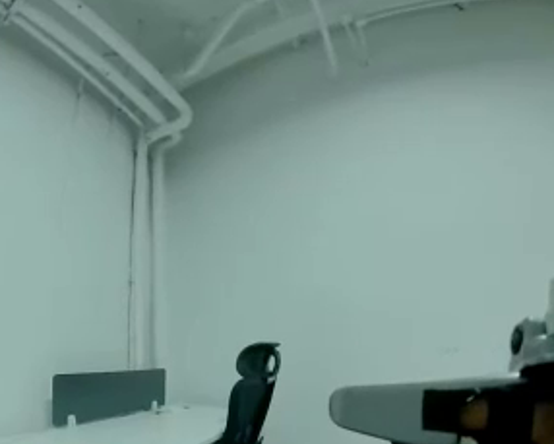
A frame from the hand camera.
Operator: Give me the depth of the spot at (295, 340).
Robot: 165.6 cm
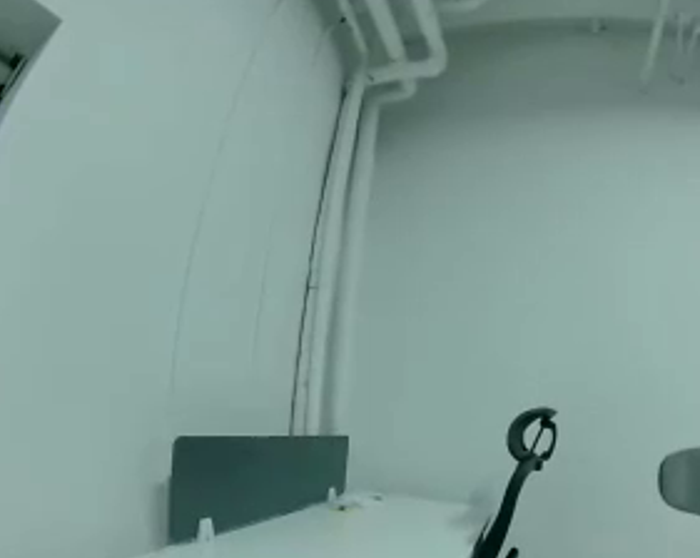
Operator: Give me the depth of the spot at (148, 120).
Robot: 91.2 cm
